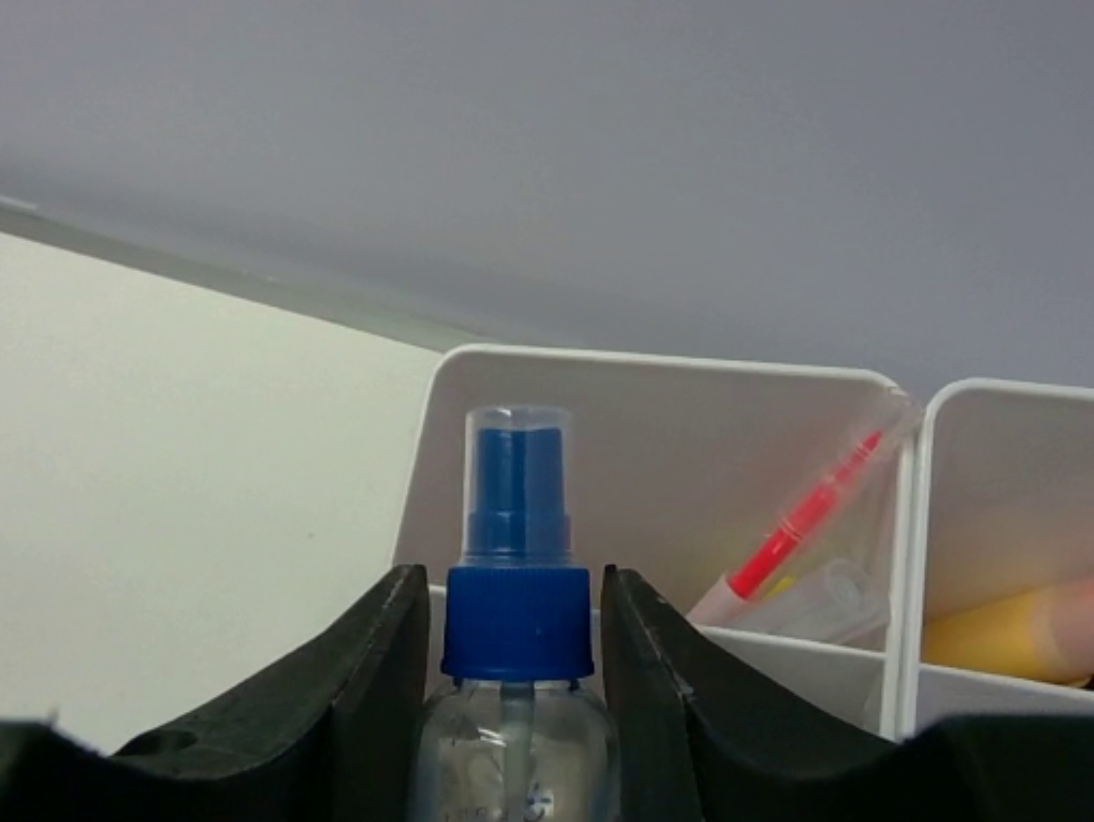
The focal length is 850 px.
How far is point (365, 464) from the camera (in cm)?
34.8
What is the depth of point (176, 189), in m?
0.480
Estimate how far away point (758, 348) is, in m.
0.354
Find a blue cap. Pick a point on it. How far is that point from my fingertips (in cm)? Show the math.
Where the fingertips would meet: pixel (512, 587), depth ~ 14.9 cm
Blue cap: pixel (515, 589), depth ~ 12.1 cm
Forward = object depth - fingertip depth = 12.1 - 14.9 = -2.8 cm
Right of the fingertips ~ 0.1 cm
Down from the fingertips ~ -0.4 cm
Distance = sqrt(forward**2 + right**2 + down**2) = sqrt((-2.8)**2 + 0.1**2 + (-0.4)**2) = 2.8 cm
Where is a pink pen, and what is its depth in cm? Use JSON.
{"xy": [889, 423], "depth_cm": 14.7}
